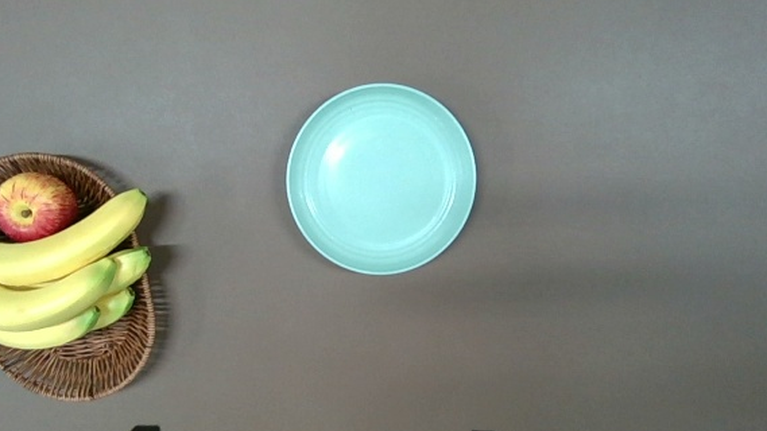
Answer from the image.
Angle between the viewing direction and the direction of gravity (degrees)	7
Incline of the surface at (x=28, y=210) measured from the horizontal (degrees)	8
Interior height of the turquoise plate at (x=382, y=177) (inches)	0.7
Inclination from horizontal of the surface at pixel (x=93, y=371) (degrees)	29
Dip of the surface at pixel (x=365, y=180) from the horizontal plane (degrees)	1
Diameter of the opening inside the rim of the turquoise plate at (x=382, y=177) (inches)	7.3
